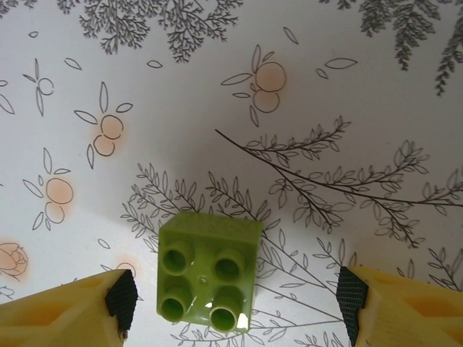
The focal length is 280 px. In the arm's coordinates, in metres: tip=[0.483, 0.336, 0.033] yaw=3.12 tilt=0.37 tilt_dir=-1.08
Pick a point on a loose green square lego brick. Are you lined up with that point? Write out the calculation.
Loose green square lego brick: at (211, 271)
Where the gripper would land: (237, 280)
Offset right in the picture: about -0.007 m
Offset up in the picture: about 0.007 m
Picture right, in the arm's axes = (cos(yaw), sin(yaw)) = (cos(3.12), sin(3.12)) = (-1.000, 0.022)
Picture up, in the arm's axes = (-sin(yaw), cos(yaw)) = (-0.022, -1.000)
Move = offset right * picture right + offset up * picture up = -0.007 * (-1.000, 0.022) + 0.007 * (-0.022, -1.000) = (0.007, -0.007) m
New position = tip + move = (0.483, 0.336) + (0.007, -0.007) = (0.490, 0.329) m
Length of the move = sqrt(0.007^2 + (-0.007)^2) = 0.010 m
Lined up (within 0.02 m)? 0.010 < 0.02, so yes
